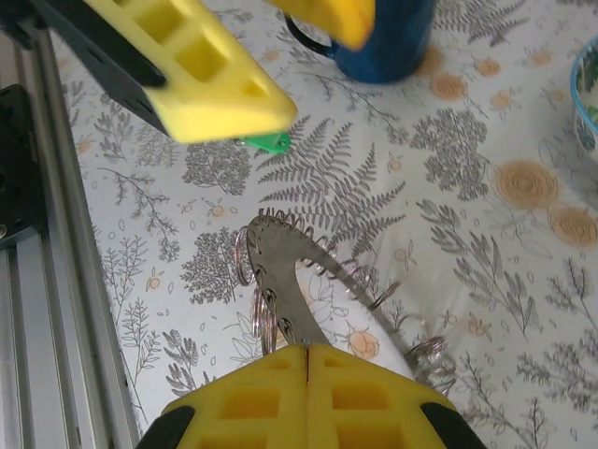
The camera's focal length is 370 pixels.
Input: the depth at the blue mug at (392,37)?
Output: 27.1 centimeters
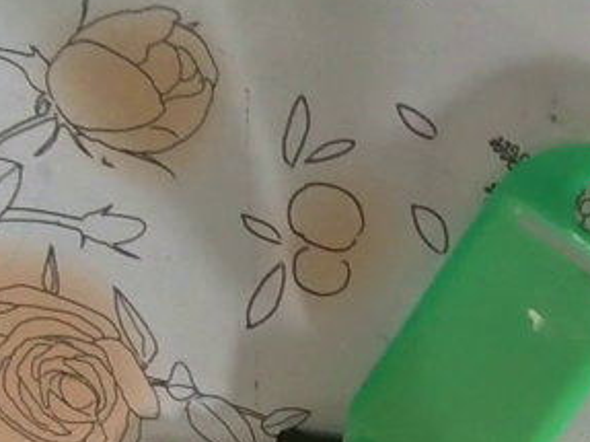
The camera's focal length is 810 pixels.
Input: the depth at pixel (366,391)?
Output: 9.2 centimeters
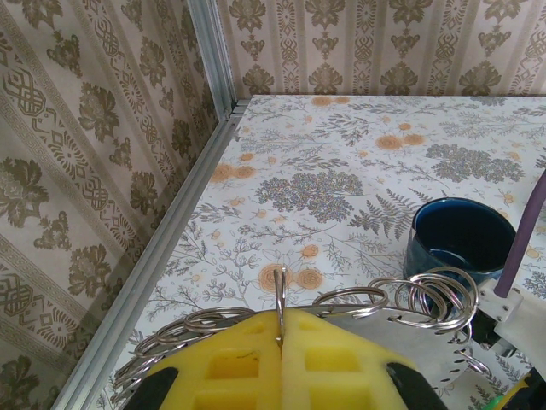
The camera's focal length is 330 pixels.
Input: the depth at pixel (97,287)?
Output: 42.4 centimeters
